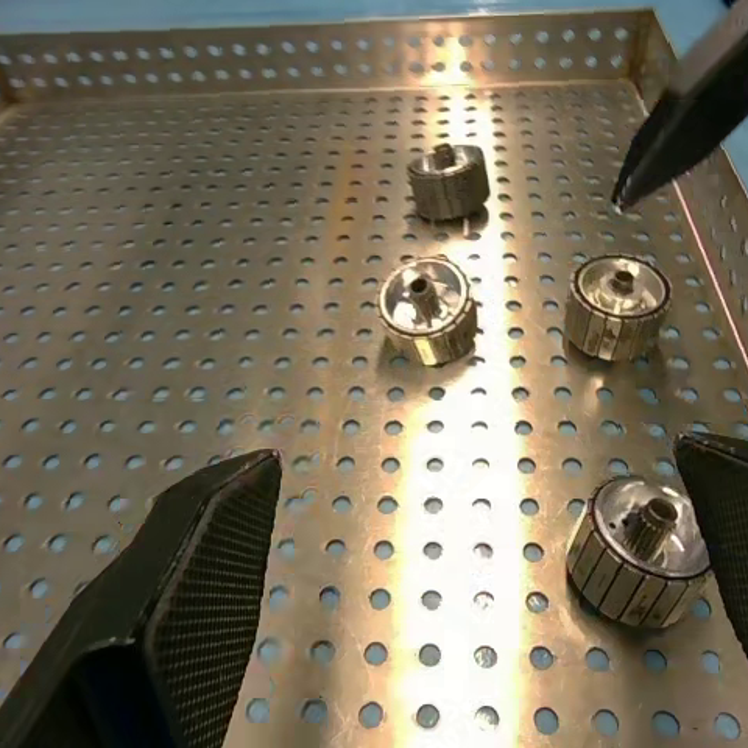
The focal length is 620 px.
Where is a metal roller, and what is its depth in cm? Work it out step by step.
Location: (639, 561)
Endpoints: (609, 617), (673, 490)
Apparent size = sqrt((673 - 609)^2 + (617 - 490)^2) = 142 px
Real size ≈ 3.7 cm
Depth = focal length * real size / apparent size = 620 * 3.7 / 142 = 16.2 cm
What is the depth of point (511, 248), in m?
0.25
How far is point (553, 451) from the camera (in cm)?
19.6
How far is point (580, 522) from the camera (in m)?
0.17
